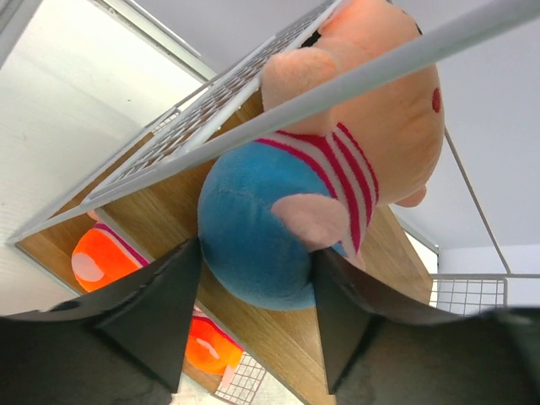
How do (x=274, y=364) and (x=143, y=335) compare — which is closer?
(x=143, y=335)

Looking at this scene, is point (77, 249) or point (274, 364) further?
point (77, 249)

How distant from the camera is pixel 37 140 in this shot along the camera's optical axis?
1.109 ft

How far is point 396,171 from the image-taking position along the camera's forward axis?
0.528 ft

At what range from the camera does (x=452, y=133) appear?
552 millimetres

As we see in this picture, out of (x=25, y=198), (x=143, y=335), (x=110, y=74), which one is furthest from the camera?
(x=110, y=74)

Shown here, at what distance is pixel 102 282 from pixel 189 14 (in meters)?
0.362

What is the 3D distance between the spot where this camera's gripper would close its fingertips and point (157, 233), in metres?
0.047

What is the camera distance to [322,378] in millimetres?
212

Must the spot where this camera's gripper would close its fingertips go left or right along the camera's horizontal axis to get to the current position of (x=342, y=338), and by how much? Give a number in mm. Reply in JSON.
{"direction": "right", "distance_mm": 25}

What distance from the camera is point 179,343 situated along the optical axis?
114 millimetres

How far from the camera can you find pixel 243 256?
12.9 centimetres

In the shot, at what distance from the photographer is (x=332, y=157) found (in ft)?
0.434

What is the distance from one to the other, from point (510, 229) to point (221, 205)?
0.981 m

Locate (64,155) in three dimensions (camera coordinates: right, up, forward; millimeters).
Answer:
(-219, 54, 353)

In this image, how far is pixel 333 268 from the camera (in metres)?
0.105

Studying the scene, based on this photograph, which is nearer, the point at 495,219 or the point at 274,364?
the point at 274,364

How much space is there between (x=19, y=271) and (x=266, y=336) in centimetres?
26.7

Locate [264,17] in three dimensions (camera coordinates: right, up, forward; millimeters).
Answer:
(-5, 244, 425)

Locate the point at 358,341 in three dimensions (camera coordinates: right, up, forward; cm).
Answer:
(2.0, -3.0, 7.3)

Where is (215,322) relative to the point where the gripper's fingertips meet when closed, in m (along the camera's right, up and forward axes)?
(-0.023, -0.044, 0.024)

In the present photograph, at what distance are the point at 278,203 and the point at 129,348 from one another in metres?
0.068

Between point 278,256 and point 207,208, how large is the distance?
0.035 metres

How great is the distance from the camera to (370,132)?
14.8cm

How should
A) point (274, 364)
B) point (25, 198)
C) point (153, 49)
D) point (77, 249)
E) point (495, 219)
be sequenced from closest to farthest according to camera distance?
point (274, 364)
point (77, 249)
point (25, 198)
point (153, 49)
point (495, 219)

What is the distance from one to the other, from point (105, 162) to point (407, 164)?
329 millimetres

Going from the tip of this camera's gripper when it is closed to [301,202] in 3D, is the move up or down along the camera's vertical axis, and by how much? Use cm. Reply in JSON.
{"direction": "up", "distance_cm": 1.9}
